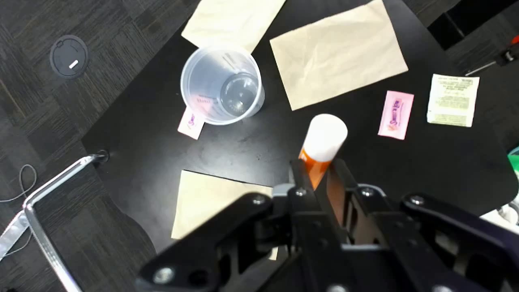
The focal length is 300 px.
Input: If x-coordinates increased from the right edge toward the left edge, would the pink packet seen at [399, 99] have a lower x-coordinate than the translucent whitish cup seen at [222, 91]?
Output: yes
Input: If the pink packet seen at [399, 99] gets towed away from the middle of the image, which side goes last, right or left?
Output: left
